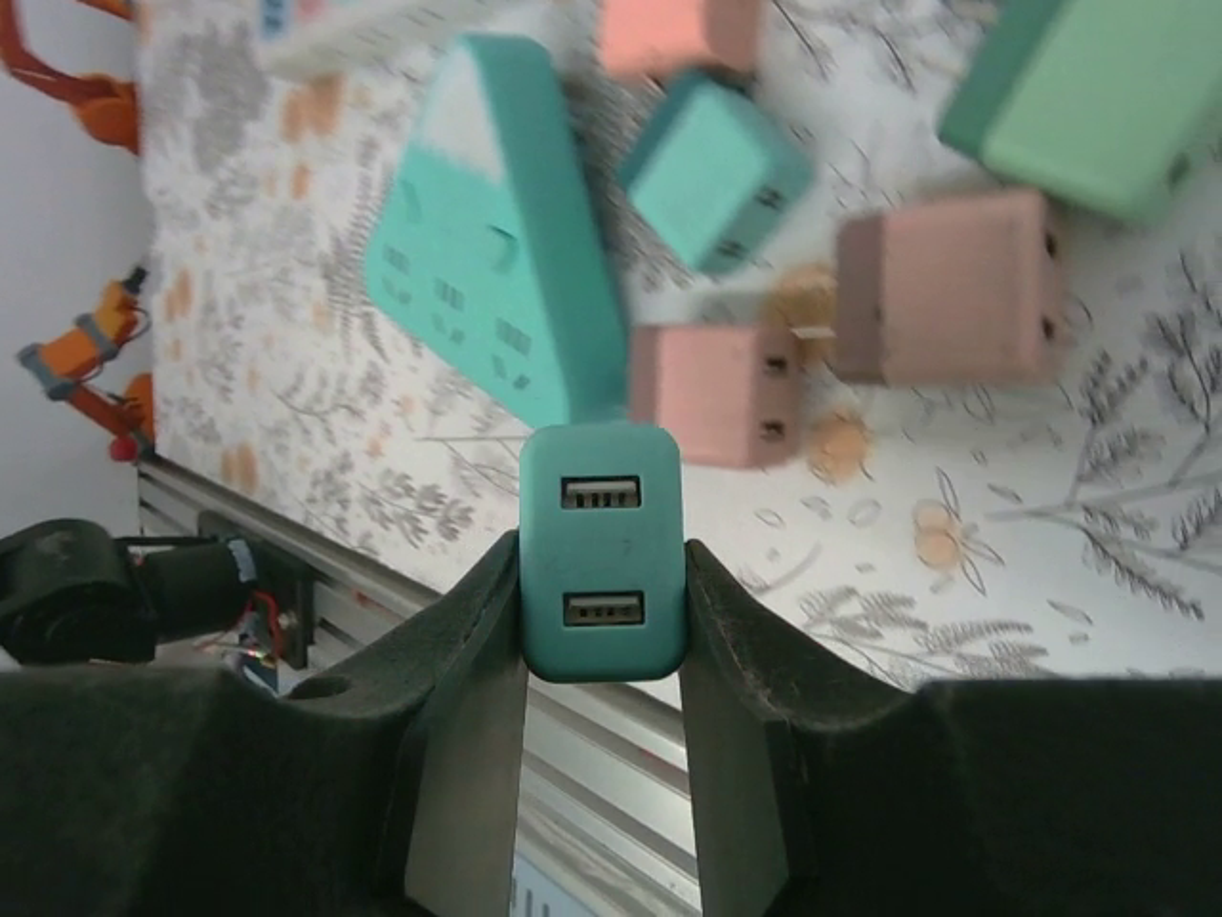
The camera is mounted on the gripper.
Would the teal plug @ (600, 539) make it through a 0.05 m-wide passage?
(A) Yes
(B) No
A
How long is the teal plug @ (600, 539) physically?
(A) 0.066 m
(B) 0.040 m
B
